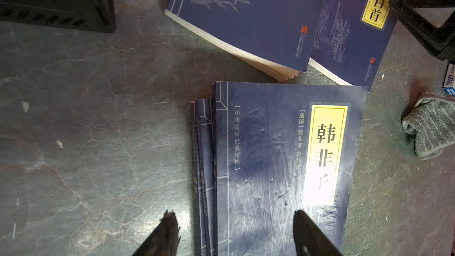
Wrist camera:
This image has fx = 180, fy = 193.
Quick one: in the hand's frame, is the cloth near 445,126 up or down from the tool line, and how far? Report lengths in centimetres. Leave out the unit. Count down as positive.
6.7

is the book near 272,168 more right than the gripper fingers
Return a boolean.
True

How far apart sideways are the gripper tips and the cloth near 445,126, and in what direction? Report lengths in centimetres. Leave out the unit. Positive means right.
37.6

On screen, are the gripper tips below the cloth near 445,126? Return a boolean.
True

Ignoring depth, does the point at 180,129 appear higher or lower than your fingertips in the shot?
Higher

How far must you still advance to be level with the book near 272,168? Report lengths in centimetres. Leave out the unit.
5.8

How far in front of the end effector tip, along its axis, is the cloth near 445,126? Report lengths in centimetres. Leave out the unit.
21.6

